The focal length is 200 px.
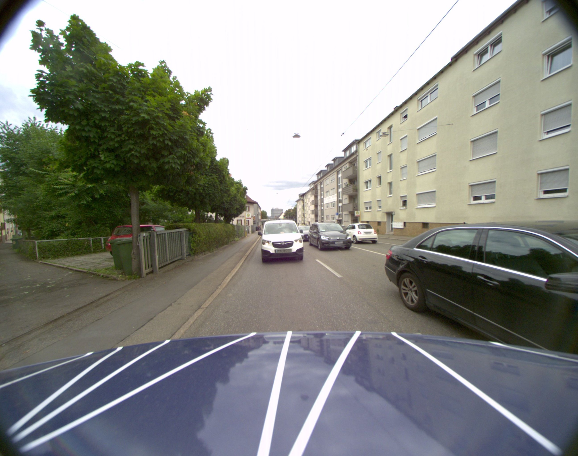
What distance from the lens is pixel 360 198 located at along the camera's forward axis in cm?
3005

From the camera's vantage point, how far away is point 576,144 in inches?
349

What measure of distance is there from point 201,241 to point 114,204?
9.80 m

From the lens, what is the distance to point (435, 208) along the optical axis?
16.5m

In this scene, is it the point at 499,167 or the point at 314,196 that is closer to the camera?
the point at 499,167

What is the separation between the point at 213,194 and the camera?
895cm

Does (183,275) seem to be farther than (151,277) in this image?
Yes

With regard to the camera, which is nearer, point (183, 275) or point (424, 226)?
point (183, 275)

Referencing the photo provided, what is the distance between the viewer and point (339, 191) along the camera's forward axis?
3973 centimetres

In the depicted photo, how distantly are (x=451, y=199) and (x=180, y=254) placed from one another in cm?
1802

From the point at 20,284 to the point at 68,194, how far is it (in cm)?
843

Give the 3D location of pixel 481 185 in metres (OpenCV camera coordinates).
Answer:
(12.30, -2.89, 13.02)

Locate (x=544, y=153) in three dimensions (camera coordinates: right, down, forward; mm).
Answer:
(12451, -3738, 9923)

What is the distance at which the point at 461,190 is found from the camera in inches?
563

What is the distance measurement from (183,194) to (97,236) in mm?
10079

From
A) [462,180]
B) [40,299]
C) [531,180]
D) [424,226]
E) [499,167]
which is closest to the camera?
[40,299]

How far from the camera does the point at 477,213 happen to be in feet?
43.4

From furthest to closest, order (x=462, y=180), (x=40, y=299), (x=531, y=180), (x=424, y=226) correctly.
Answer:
(x=424, y=226)
(x=462, y=180)
(x=531, y=180)
(x=40, y=299)

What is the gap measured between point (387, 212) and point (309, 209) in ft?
149

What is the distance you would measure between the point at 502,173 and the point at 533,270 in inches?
578

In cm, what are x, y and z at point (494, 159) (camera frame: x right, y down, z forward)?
(1221, -422, 1216)

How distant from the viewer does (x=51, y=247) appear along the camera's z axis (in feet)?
35.2

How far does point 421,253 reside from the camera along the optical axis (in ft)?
12.1
